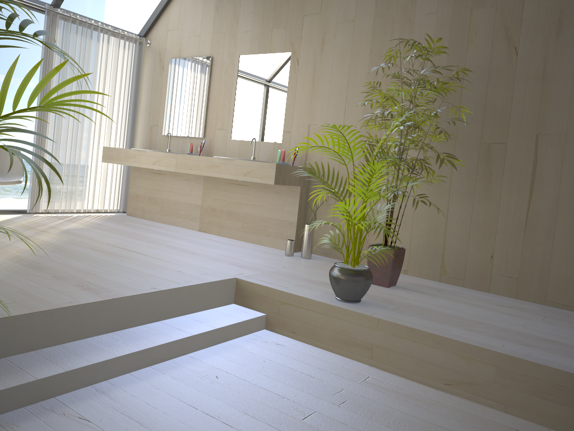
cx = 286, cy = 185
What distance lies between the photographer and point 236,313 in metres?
3.01

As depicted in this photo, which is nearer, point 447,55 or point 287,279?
point 287,279

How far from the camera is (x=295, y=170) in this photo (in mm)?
4329

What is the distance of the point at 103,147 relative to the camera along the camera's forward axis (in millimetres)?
5483

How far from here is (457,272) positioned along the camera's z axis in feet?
12.3

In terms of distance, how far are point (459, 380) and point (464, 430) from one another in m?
0.34

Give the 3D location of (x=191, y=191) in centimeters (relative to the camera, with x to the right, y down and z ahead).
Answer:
(-100, 6, 522)

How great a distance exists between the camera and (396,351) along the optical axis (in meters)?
2.57

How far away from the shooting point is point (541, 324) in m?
2.86

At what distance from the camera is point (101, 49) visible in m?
5.43

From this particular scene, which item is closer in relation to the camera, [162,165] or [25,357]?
[25,357]

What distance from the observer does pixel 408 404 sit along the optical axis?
2239mm

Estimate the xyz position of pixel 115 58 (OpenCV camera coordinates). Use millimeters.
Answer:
(-1942, -1441, 5610)

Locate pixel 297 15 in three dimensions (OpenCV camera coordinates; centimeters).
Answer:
(10, -160, 468)

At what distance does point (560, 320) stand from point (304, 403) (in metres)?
1.81

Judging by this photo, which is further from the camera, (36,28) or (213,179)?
(36,28)

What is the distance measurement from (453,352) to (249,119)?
10.5 feet

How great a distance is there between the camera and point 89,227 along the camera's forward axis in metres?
4.64

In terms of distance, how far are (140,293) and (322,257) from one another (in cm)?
203

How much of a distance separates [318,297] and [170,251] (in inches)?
57.2

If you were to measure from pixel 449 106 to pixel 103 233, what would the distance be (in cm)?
312

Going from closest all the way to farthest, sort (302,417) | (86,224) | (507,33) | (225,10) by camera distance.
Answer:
1. (302,417)
2. (507,33)
3. (86,224)
4. (225,10)

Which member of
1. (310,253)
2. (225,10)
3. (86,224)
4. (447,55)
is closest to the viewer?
(447,55)
